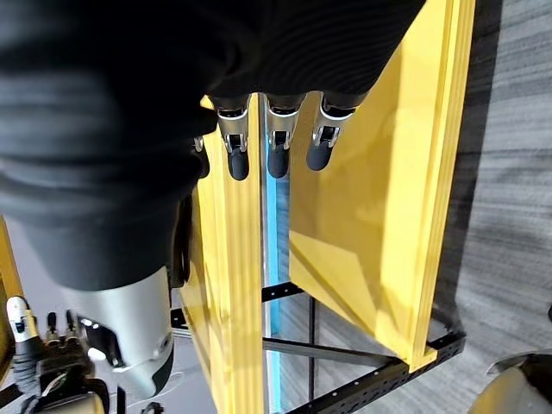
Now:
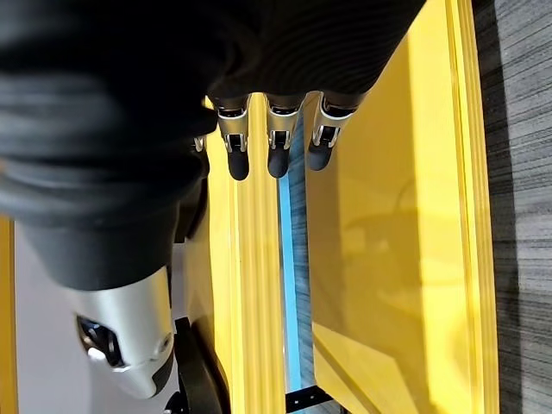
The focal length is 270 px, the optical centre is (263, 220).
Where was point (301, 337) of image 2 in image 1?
[280, 248]
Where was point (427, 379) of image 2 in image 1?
[380, 268]
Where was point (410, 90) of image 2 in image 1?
out of view
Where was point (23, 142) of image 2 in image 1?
on the gripper
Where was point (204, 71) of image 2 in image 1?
on the gripper
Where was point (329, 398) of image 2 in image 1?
[301, 291]
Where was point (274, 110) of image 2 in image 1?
on the gripper
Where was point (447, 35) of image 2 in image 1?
out of view
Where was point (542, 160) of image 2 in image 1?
[521, 70]
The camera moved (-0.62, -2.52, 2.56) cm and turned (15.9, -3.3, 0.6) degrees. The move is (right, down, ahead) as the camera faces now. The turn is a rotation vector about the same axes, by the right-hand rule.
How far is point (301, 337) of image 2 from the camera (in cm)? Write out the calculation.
Match in image 1: (280, 248)
Lens distortion: small
With the camera's turn undone = (280, 248) rotated by (-15.9, 3.3, -0.6) degrees = (298, 328)
Disparity in y = 328 - 337 = -9 px, too small to triangulate
Estimated depth ~ 97.9 cm
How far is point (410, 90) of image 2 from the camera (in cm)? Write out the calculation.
Match in image 1: out of view, so can't triangulate
Estimated depth ~ 41.3 cm
